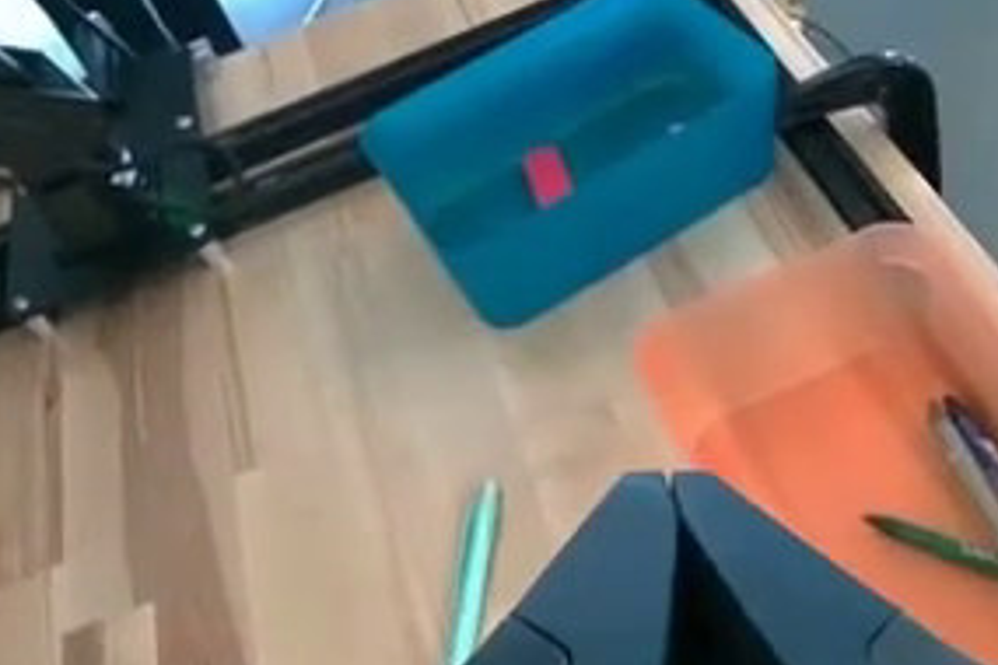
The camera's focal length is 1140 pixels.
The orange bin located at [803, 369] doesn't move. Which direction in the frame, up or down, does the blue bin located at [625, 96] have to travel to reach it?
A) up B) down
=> B
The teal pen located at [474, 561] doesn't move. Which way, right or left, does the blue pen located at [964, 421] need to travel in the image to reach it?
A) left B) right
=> A
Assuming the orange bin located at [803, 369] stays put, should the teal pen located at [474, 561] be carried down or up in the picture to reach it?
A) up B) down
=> A
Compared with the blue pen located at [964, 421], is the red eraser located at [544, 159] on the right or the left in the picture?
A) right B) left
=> B
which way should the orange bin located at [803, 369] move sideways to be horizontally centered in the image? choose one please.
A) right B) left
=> B
